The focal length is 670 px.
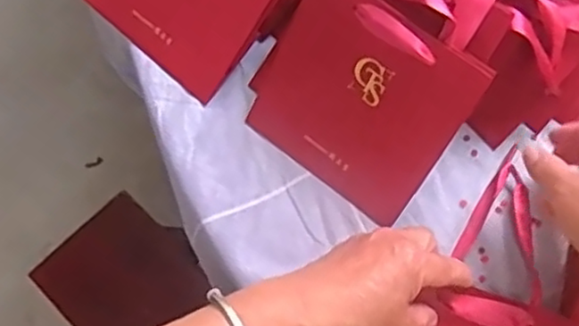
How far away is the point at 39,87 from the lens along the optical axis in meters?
1.665

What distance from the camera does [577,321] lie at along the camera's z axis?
433 millimetres

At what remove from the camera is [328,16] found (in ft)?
1.531

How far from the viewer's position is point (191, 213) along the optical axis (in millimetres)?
511

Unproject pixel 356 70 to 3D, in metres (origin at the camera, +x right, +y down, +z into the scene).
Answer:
(0.048, -0.065, 0.466)

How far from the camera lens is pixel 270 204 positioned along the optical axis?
1.658 feet

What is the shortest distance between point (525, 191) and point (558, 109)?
7.2 centimetres

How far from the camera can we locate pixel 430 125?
45.0cm

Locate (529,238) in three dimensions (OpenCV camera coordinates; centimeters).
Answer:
(17.7, 5.5, 47.5)

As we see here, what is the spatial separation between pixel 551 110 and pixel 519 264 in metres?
0.124

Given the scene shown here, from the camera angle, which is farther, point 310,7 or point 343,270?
point 310,7

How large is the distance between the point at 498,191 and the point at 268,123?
0.182 m

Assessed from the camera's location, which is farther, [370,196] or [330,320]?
[370,196]

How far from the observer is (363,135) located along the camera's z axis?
479mm

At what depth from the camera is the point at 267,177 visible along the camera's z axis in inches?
20.35

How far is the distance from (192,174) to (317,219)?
0.101 meters

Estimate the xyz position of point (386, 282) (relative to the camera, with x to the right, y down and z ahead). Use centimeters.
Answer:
(5.9, 7.1, 39.3)

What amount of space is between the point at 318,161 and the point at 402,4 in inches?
5.17

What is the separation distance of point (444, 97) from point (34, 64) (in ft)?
4.694

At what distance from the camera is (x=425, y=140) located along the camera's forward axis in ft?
1.508
